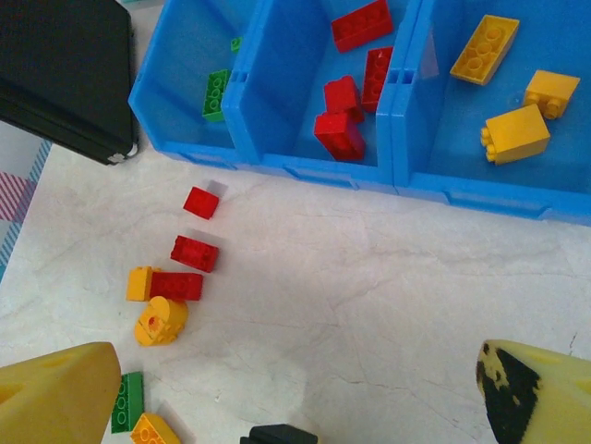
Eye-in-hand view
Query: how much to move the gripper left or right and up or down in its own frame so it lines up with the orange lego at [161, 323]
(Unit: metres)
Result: left: 0.153 m, down: 0.215 m
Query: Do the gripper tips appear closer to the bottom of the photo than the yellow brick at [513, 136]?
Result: yes
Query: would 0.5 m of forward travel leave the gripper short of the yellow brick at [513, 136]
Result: no
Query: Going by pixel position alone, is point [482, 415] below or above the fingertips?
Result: below
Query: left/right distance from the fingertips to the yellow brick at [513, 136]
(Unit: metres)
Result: right: 0.179 m
